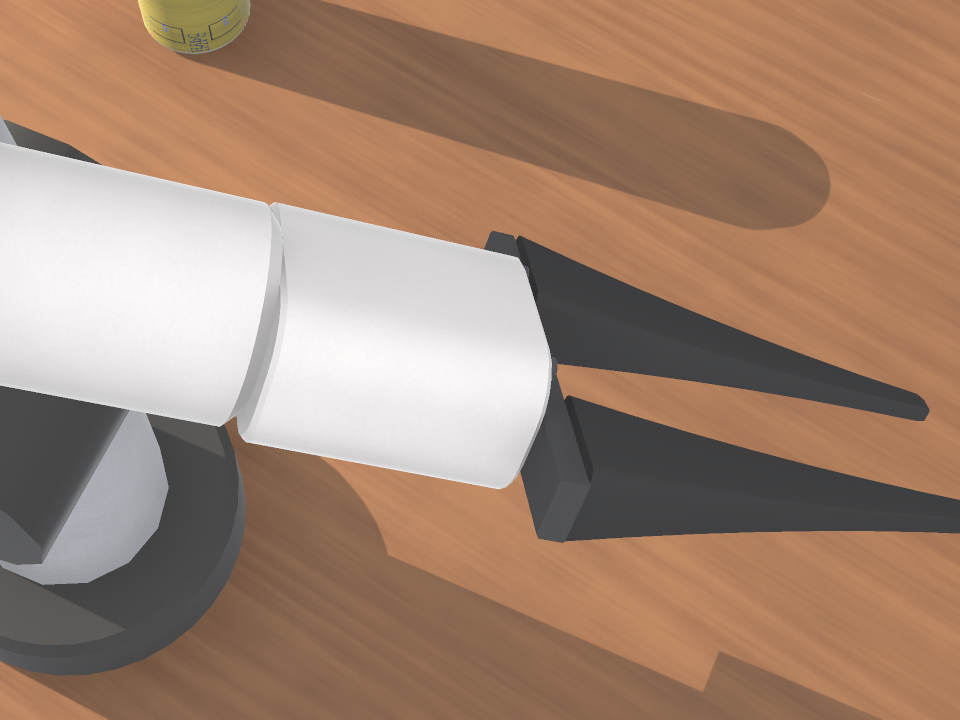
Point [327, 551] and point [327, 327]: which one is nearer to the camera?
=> point [327, 327]
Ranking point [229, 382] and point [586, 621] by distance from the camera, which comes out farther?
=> point [586, 621]
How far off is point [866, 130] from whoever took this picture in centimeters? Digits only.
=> 87.6
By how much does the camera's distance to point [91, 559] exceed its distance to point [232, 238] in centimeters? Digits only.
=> 38.6
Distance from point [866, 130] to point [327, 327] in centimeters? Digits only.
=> 59.1
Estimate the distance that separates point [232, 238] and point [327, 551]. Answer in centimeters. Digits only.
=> 45.9
